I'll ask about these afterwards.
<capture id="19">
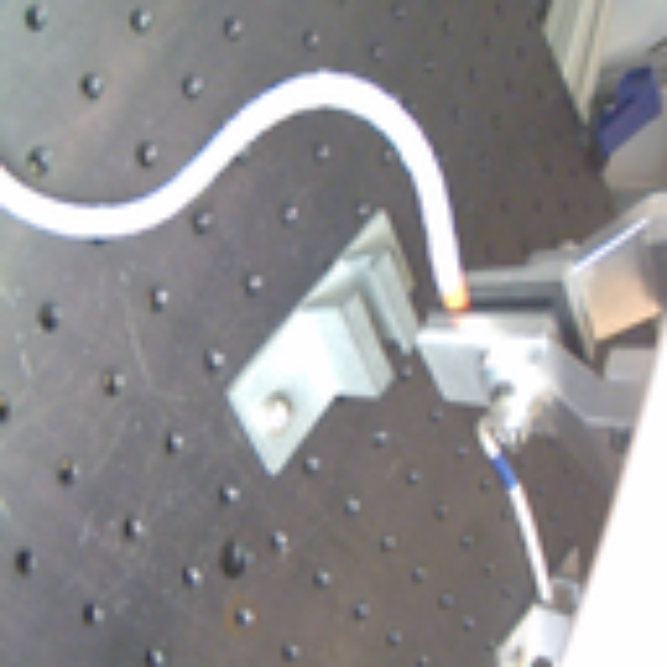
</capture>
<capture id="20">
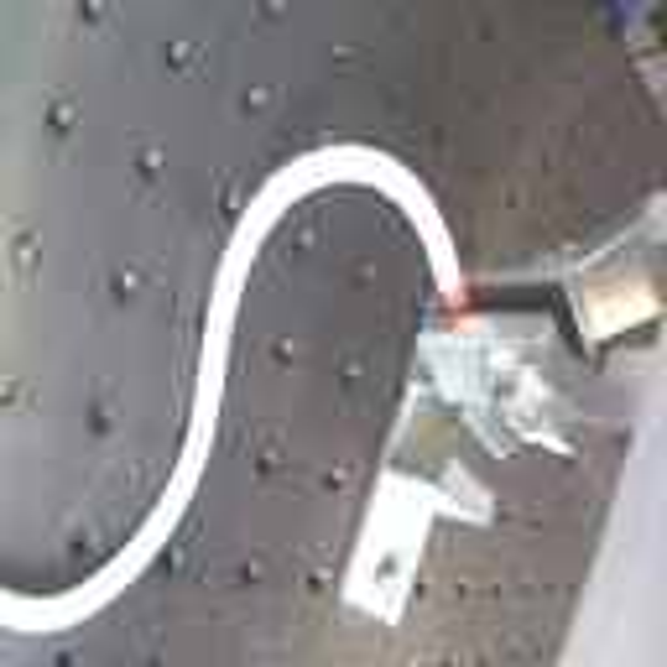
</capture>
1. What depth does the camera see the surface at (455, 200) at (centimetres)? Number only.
20.1
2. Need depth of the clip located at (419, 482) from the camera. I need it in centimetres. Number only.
16.3
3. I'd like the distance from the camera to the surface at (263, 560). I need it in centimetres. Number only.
15.3
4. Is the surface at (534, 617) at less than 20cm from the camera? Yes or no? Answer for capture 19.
No
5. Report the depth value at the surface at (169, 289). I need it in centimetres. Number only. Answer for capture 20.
13.6
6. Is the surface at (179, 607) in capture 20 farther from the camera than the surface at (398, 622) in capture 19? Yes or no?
No
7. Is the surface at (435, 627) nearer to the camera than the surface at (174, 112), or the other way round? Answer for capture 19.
surface at (174, 112)
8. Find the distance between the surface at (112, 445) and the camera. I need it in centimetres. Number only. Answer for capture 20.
12.7
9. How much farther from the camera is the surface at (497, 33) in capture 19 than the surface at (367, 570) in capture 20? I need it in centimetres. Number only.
10.8
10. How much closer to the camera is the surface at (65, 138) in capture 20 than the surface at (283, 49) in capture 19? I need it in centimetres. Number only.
7.6
